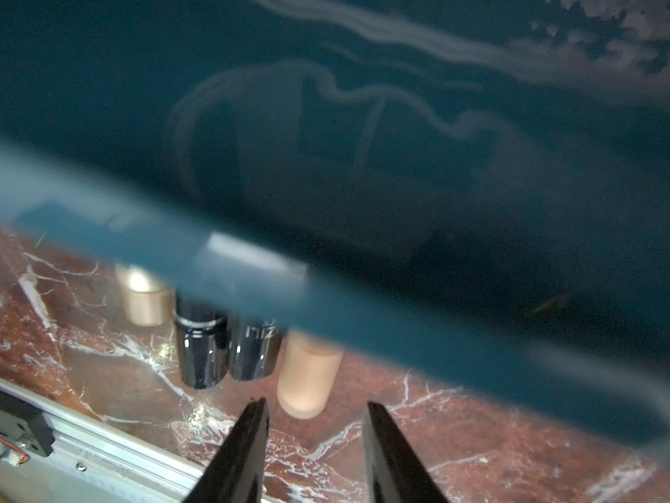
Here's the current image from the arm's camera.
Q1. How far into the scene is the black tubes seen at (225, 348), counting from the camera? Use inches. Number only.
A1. 4.0

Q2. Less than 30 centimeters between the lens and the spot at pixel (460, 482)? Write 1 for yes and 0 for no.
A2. 1

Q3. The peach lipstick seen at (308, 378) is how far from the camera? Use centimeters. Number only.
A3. 9.8

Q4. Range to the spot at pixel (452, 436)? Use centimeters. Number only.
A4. 12.7

